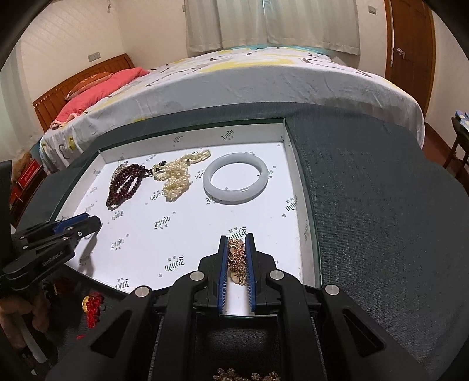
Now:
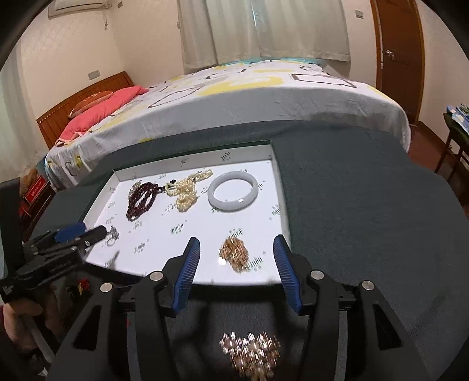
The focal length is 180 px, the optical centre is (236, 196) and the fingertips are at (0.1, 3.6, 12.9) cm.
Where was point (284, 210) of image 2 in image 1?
[305, 206]
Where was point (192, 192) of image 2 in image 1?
[183, 176]
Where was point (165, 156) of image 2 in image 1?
[156, 133]
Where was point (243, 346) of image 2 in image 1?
out of view
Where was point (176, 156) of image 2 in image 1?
[168, 133]
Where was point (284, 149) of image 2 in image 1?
[299, 131]
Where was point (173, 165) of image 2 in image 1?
[164, 144]
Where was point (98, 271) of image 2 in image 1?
[72, 270]
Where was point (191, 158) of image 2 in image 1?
[186, 136]
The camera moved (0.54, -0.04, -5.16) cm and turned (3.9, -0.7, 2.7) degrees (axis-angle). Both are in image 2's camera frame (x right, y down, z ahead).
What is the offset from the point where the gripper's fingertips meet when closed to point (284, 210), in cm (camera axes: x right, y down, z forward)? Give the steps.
Same point in image 1: (305, 206)
Lens distortion: small
Corrected for the turn = (305, 206) rotated by (-3.9, 0.7, -2.7) degrees = (309, 215)
Parallax in x = 309 − 284 = 25 px
Pixels from centre = 309 − 236 = 73 px
Depth = (focal length × move right − pixels from centre × move ahead) ÷ parallax = (180 × 0.54 − 73 × (-5.16)) ÷ 25 = (97.2 − (-376.68)) ÷ 25 = 473.88 ÷ 25 = 19.0 cm
Right of the camera = (x − centre x) × depth ÷ focal length = (284 − 236) × 19.0 ÷ 180 = 5.1 cm
Down from the camera = (y − centre y) × depth ÷ focal length = (210 − 196) × 19.0 ÷ 180 = 1.5 cm
From the fingertips = (right, down, depth) − fingertips = (5.1, 1.5, 19.0) − (0.1, 3.6, 12.9) = (5.0, -2.1, 6.1) cm
Between the fingers? no
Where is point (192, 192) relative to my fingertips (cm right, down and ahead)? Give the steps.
Same point in image 1: (183, 176)
Lens distortion: small
Corrected for the turn = (183, 176) rotated by (-3.9, 0.7, -2.7) degrees = (185, 191)
Parallax in x = 185 − 192 = -7 px, too small to triangulate
Depth ≈ 24.1 cm
Right of the camera ≈ -6.1 cm
Down from the camera ≈ -0.6 cm
From the fingertips = (right, down, depth) − fingertips = (-6.1, -0.6, 24.1) − (0.1, 3.6, 12.9) = (-6.2, -4.2, 11.2) cm
Between the fingers? no
